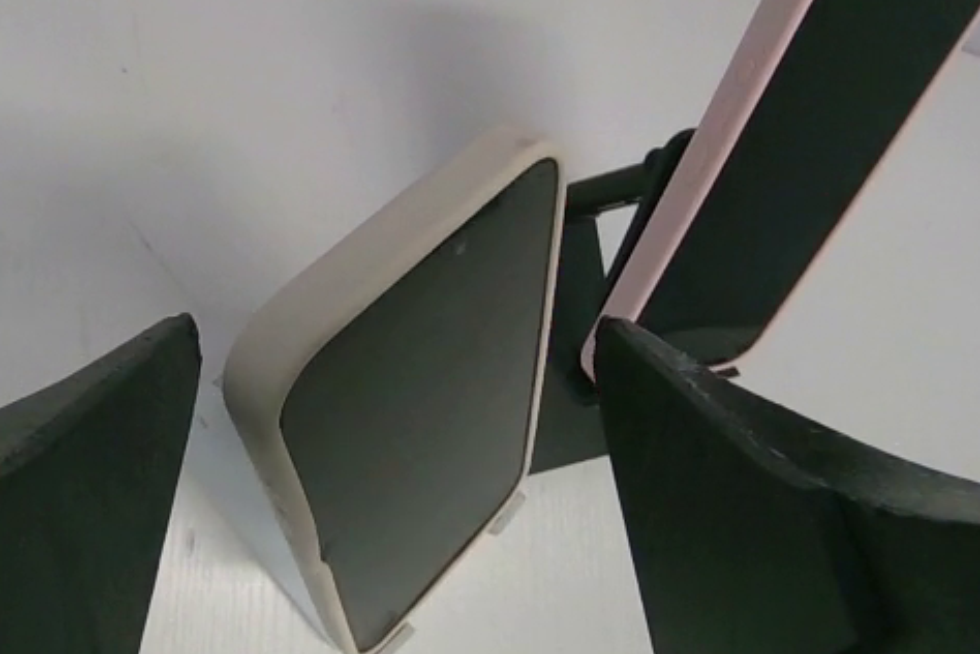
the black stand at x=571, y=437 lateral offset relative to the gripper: 3 inches right.
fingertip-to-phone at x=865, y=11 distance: 6 inches.
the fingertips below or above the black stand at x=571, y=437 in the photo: Above.
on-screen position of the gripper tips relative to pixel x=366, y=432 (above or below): Above.
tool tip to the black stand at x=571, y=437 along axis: 3 inches.
